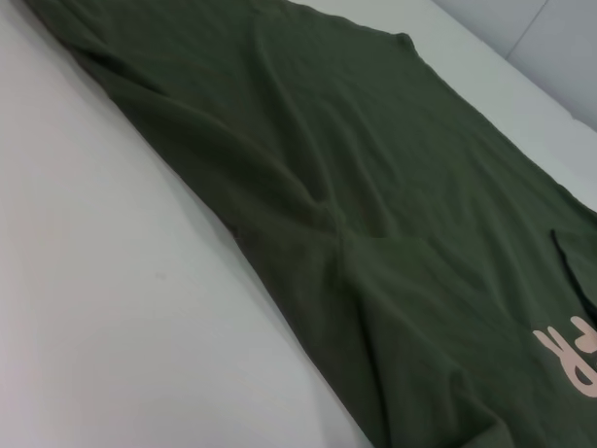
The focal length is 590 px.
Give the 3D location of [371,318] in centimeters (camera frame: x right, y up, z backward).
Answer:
(3.5, -4.5, -28.6)

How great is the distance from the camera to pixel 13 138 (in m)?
0.296

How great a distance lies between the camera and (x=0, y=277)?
23.0 centimetres

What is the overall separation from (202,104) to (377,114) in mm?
197

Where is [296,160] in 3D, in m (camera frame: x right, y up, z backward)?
(-0.002, 0.043, -0.404)

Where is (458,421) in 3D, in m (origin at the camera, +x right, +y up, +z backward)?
(0.069, -0.085, -0.258)

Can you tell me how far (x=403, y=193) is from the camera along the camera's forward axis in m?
0.446

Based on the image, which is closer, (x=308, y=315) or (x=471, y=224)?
(x=308, y=315)

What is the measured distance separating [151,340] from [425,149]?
1.191 ft

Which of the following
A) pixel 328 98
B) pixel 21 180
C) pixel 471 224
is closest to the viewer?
pixel 21 180

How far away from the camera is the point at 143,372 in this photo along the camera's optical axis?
22.7 centimetres

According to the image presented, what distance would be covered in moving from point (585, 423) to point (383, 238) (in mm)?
152

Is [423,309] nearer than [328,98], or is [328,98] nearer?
[423,309]

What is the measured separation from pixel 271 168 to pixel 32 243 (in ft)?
0.437

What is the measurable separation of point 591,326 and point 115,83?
1.169 feet

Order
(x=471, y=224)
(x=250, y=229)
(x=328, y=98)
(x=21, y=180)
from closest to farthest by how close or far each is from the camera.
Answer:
1. (x=21, y=180)
2. (x=250, y=229)
3. (x=471, y=224)
4. (x=328, y=98)

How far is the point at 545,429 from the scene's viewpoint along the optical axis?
12.03 inches

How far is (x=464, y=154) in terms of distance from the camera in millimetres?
574

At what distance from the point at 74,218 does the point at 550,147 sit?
628 millimetres

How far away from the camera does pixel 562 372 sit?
35.5cm

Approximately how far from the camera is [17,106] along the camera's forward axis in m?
0.317

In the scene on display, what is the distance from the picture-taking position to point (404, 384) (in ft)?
0.868

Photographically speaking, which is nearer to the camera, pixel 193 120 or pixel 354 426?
pixel 354 426
